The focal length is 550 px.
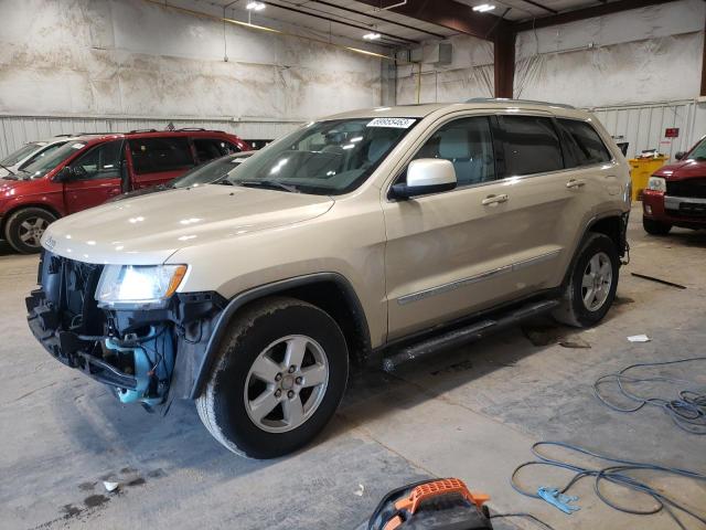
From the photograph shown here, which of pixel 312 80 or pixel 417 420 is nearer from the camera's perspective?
pixel 417 420

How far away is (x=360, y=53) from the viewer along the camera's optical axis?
60.7ft

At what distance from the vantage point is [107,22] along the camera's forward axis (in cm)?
1270

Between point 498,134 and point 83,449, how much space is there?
3.03 meters

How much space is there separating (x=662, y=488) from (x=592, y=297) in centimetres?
220

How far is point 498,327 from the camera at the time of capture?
3.54 m

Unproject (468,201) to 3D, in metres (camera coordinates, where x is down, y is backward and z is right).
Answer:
(-0.37, -3.26, 0.68)

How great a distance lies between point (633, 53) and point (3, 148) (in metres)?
15.0

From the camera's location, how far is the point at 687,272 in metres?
6.36

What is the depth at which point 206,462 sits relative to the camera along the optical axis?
2713mm

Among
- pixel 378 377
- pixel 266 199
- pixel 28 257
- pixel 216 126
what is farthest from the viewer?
pixel 216 126

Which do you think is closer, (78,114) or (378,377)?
(378,377)

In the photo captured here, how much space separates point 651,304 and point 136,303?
468 centimetres

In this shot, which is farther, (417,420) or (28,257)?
(28,257)

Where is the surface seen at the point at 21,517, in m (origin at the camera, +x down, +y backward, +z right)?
(1.06, -2.33, -1.40)

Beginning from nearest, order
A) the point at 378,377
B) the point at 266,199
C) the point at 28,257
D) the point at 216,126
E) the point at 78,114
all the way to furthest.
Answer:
the point at 266,199, the point at 378,377, the point at 28,257, the point at 78,114, the point at 216,126

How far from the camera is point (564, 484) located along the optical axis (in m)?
2.50

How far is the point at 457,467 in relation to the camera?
2.62 meters

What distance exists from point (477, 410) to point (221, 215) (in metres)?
1.80

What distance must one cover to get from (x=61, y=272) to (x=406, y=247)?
175 cm

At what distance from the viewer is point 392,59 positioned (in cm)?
1950

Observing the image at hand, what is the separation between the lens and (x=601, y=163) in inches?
172

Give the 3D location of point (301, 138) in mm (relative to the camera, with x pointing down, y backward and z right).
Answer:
(-854, -3740, -347)
